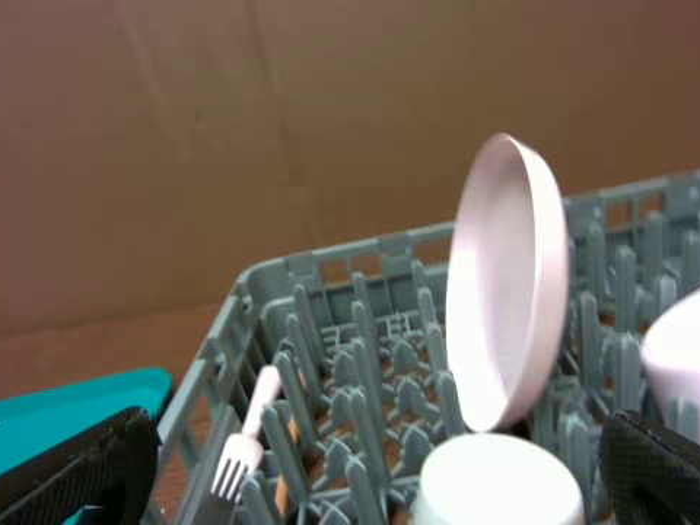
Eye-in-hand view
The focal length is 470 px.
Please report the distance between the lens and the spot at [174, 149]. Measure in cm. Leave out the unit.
60.6
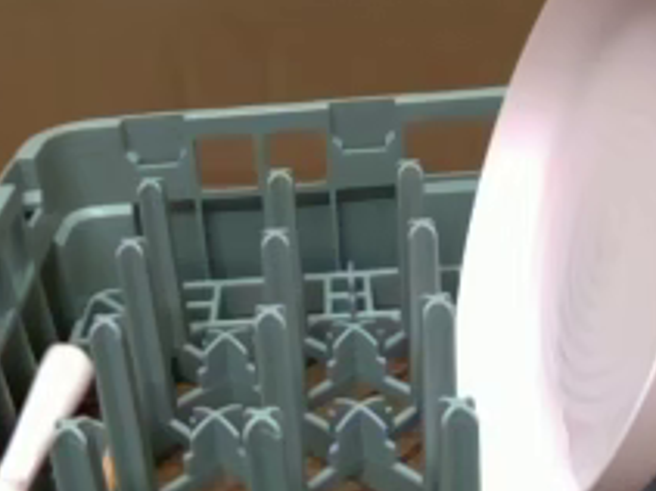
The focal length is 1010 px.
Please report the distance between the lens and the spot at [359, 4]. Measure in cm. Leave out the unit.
58.3
